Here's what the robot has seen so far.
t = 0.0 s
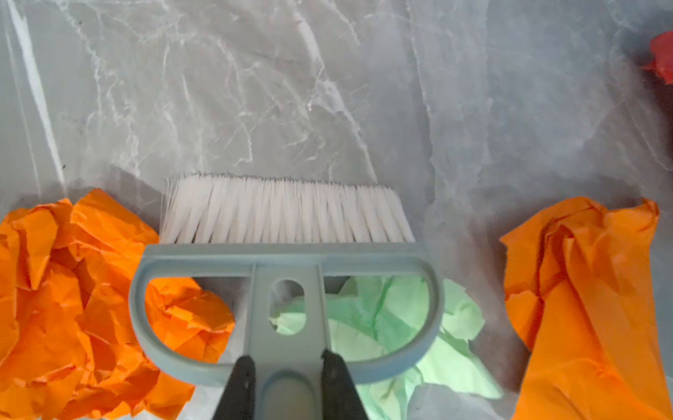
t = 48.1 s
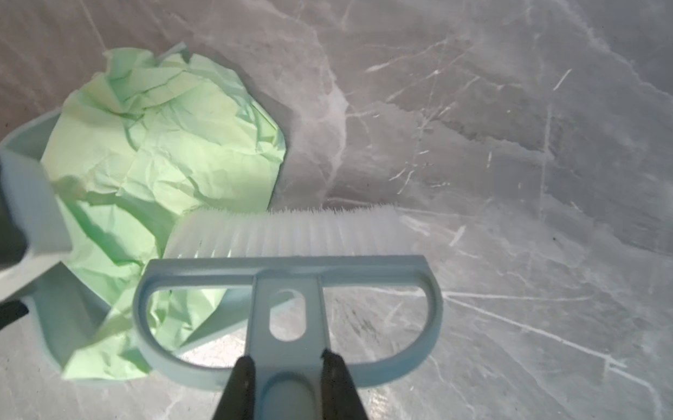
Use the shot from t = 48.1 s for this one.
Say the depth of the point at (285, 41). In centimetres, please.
about 17.3 centimetres

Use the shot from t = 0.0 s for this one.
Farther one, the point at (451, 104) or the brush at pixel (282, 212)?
the point at (451, 104)

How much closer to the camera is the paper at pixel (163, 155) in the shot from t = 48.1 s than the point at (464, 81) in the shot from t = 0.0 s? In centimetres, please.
2.7 centimetres

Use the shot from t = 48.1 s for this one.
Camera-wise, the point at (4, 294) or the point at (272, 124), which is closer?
the point at (4, 294)

